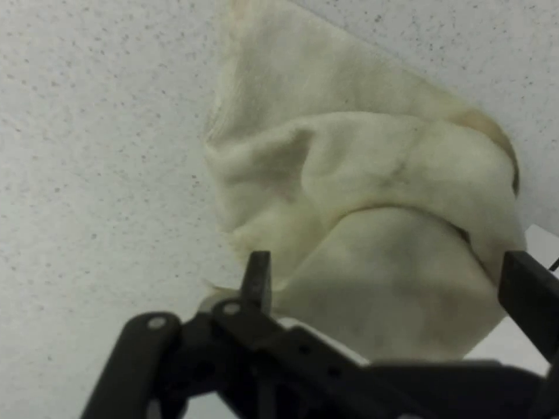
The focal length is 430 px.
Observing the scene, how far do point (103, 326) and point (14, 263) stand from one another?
2.71 inches

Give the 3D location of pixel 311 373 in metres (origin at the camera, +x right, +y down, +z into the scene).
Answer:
(0.006, 0.033, 0.084)

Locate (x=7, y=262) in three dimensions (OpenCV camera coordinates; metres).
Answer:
(-0.166, 0.033, 0.271)

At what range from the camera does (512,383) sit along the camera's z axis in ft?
0.29

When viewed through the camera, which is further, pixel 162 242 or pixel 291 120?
pixel 162 242

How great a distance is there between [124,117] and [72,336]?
6.40 inches

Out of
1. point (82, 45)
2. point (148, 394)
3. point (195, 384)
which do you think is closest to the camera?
point (148, 394)

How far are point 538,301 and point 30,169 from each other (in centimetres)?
25.3

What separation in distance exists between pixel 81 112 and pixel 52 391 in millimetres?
216

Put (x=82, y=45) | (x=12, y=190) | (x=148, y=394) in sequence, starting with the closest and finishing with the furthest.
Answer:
(x=148, y=394)
(x=82, y=45)
(x=12, y=190)

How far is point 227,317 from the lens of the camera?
0.11 m

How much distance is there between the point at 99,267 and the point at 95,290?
0.02 meters

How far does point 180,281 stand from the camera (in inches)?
11.26

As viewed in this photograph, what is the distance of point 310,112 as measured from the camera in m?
0.24

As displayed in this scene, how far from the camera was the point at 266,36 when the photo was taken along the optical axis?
0.720 ft

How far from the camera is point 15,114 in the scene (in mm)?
231

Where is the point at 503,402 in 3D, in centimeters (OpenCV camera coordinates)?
(4.4, 3.8, 8.2)

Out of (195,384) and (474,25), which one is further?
(474,25)

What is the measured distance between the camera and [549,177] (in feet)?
0.89

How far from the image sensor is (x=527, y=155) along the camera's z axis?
0.859 feet

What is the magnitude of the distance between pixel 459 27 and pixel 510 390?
0.20 meters

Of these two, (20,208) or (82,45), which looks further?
(20,208)

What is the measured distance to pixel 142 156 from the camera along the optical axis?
0.806 feet
